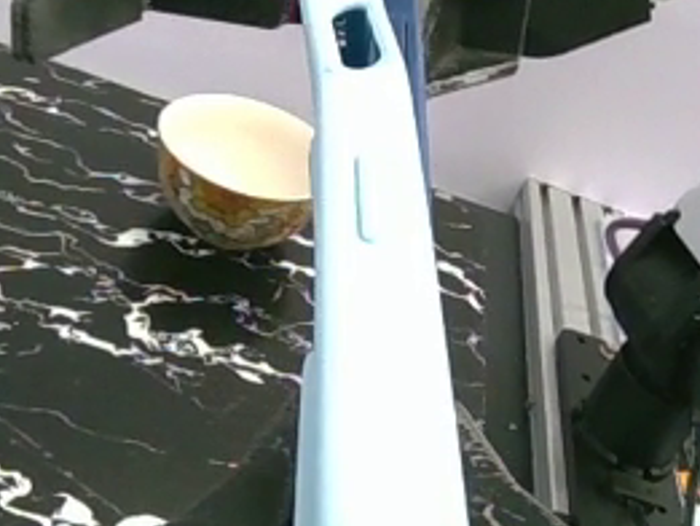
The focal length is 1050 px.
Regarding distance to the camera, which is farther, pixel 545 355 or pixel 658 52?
pixel 658 52

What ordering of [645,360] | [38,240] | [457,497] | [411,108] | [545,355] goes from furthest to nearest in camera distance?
[545,355] > [38,240] > [645,360] > [411,108] > [457,497]

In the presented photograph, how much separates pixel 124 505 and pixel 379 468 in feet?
1.42

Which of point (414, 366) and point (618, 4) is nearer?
point (414, 366)

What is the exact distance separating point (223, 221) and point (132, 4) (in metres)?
0.36

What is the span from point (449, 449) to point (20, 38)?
0.558 ft

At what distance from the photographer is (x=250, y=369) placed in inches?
23.27

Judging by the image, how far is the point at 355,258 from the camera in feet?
0.33

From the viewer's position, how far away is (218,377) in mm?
577

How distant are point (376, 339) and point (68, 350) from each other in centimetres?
49.0

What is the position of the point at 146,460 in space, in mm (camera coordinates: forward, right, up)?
(513, -99, -97)

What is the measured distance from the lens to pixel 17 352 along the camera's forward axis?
543mm

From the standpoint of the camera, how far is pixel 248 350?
0.60 metres

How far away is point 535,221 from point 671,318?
1.008 feet

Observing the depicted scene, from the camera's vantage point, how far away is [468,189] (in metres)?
0.91

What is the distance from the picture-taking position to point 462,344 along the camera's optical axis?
0.67m

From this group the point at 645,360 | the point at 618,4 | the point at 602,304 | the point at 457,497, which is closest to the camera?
the point at 457,497

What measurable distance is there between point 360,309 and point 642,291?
1.610 feet

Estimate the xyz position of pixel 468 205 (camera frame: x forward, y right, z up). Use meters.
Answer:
(0.851, 0.097, 0.046)

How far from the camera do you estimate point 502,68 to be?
27.0cm

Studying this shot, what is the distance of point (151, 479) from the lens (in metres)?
0.51

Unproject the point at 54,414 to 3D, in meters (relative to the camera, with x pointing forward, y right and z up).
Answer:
(0.518, -0.144, -0.075)
